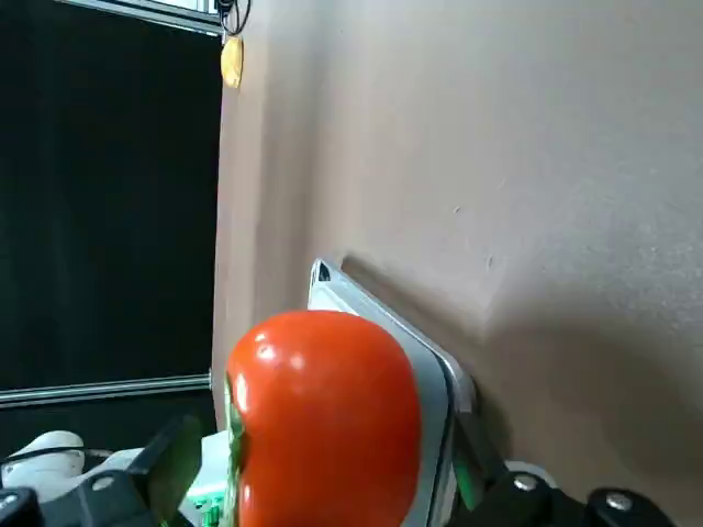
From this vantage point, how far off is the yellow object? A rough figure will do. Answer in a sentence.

By my estimate, the yellow object is 0.87 metres from the camera.

